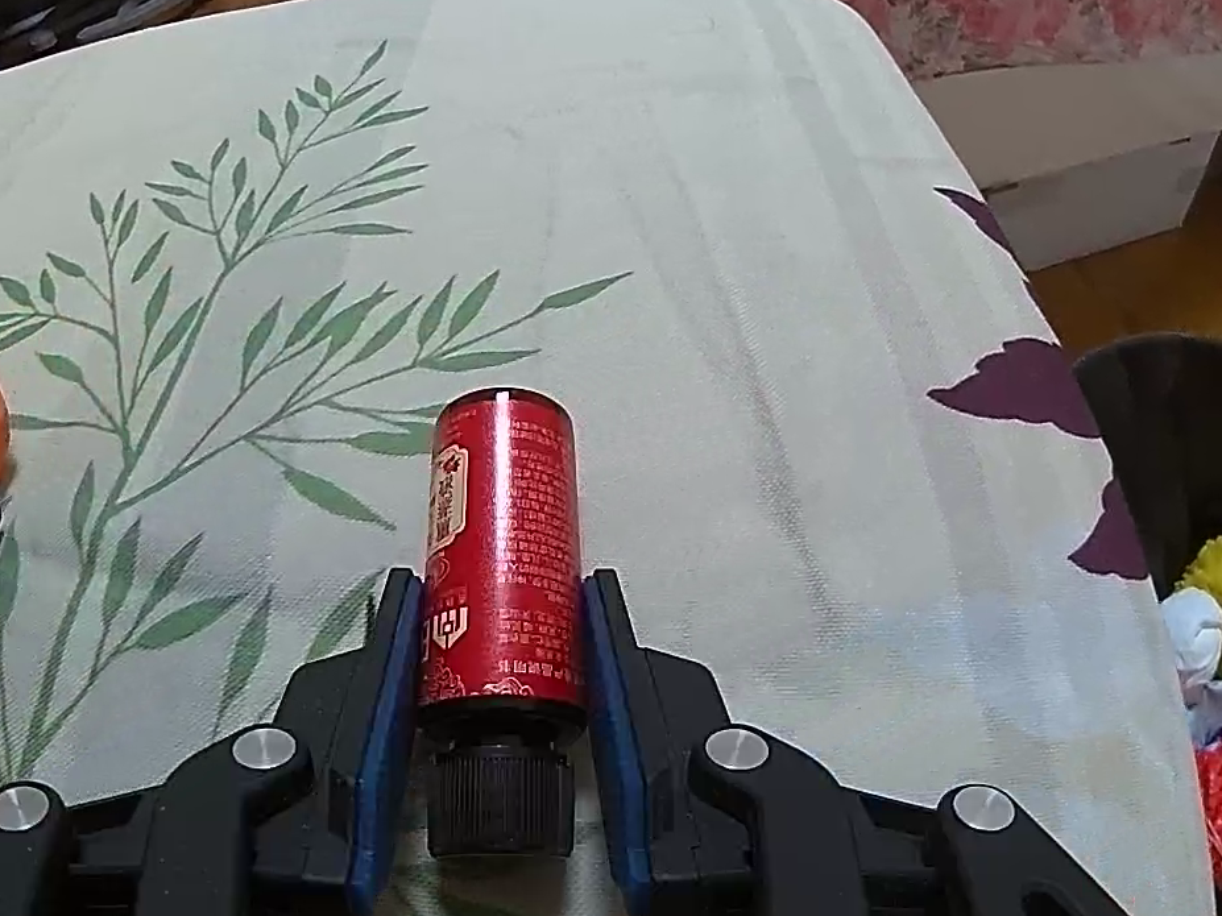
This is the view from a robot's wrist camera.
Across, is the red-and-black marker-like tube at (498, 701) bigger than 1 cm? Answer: Yes
